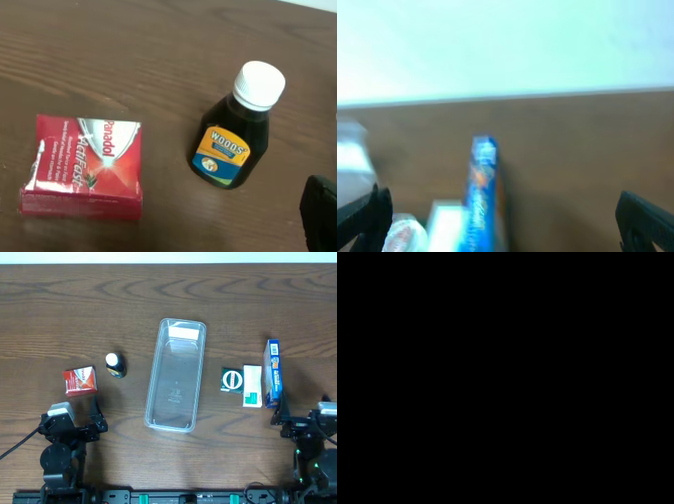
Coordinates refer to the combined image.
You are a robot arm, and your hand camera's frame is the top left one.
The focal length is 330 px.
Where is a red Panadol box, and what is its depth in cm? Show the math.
Position in the image: (83, 168)
Opposite edges: (33, 164), (140, 169)
Apparent size = √((140 − 33)² + (169 − 164)²) = 107 px
True size ≈ 7.7 cm
Distance from the camera = focal length × true size / apparent size = 330 × 7.7 / 107 = 23.7 cm
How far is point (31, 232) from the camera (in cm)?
23.0
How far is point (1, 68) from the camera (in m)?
0.350
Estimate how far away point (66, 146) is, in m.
0.246
